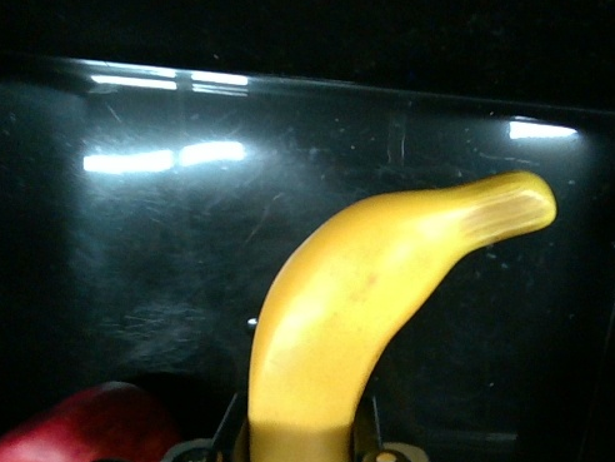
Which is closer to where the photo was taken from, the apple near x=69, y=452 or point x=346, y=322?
point x=346, y=322

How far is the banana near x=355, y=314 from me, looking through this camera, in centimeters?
roughly 12.8 cm

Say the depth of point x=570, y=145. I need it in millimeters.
roughly 186 mm

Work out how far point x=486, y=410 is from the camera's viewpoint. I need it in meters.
roughly 0.205 m

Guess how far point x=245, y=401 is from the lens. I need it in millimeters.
roughly 153 mm

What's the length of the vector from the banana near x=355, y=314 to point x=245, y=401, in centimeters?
roughly 5.2 cm

